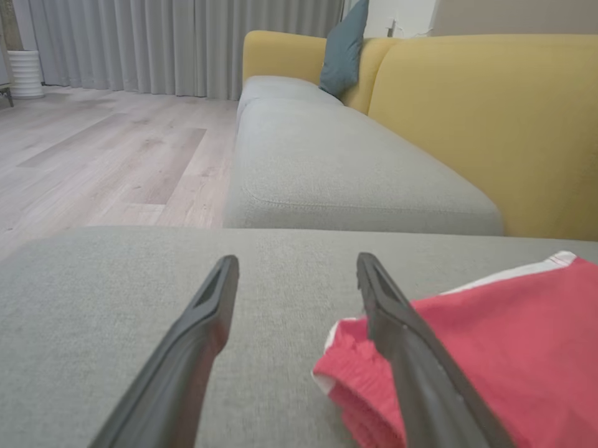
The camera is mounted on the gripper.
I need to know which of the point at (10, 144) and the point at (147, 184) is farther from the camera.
the point at (10, 144)
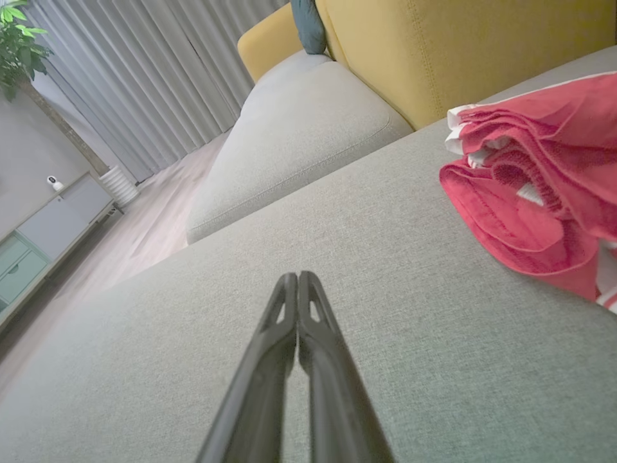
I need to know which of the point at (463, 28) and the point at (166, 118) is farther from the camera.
the point at (166, 118)
